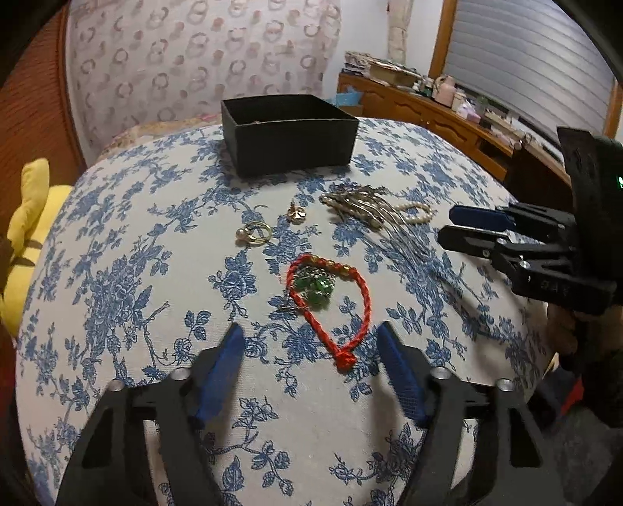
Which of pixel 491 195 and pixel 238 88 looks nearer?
pixel 491 195

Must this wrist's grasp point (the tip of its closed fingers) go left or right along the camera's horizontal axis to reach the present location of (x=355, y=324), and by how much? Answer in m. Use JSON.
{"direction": "right", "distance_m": 0.026}

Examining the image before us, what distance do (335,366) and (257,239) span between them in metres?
0.100

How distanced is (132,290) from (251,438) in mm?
120

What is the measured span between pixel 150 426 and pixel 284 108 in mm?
362

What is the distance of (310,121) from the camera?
0.194 m

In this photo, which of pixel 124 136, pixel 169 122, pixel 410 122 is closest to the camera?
pixel 124 136

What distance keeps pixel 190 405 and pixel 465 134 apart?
154.7cm

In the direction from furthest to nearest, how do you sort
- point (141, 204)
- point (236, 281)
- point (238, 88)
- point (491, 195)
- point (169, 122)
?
point (238, 88)
point (169, 122)
point (491, 195)
point (141, 204)
point (236, 281)

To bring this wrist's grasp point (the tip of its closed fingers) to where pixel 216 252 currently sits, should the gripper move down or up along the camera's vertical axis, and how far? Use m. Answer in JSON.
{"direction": "up", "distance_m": 0.044}

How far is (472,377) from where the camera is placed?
0.117 m

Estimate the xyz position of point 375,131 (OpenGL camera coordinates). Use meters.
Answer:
(0.110, 0.229, -0.355)

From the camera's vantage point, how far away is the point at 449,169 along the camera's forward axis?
1.004 feet

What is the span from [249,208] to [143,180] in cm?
14.9

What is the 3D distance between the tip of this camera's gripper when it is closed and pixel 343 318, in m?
0.021

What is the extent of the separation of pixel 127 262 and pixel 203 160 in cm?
15.3

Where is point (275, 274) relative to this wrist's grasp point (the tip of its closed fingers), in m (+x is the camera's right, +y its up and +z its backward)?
(-0.022, 0.029, -0.022)

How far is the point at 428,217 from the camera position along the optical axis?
0.207m

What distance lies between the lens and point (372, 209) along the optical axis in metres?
0.192

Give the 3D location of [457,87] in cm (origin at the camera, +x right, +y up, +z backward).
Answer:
(113.5, 138.1, -120.9)

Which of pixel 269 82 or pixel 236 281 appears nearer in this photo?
pixel 236 281

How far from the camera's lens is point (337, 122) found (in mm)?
205

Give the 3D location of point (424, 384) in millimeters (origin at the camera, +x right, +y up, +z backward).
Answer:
(40, -42, -71)

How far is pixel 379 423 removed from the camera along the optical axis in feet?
0.328

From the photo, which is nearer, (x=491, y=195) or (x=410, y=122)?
(x=491, y=195)

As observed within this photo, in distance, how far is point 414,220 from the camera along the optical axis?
201 millimetres

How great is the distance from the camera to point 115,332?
10.9cm
